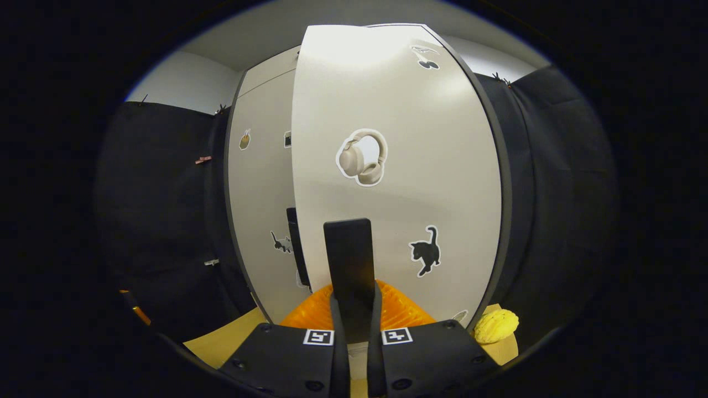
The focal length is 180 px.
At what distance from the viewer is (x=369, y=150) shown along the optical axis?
137 millimetres

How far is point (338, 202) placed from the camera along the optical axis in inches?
5.58

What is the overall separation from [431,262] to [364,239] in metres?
0.074

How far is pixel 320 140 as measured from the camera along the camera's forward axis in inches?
5.54

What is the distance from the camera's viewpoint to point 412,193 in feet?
0.456

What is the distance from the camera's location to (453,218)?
0.137 meters

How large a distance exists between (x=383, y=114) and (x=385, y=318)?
0.171m

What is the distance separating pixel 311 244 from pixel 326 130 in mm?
111

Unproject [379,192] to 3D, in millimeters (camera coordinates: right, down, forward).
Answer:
(19, -10, 140)

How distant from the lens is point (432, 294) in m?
0.145

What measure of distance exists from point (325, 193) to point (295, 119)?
0.280 ft

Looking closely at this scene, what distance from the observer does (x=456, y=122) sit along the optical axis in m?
0.122

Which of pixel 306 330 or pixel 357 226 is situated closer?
pixel 306 330

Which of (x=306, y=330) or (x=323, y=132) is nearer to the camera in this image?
(x=306, y=330)

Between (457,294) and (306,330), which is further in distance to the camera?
(457,294)

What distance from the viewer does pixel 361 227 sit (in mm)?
118

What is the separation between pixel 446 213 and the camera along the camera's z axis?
13.8 cm

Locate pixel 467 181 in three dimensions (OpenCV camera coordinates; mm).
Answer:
(98, -22, 131)

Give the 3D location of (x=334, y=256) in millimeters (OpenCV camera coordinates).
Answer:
(-14, 42, 118)

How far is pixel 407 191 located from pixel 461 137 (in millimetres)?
75

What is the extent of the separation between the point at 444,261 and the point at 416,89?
7.10 inches
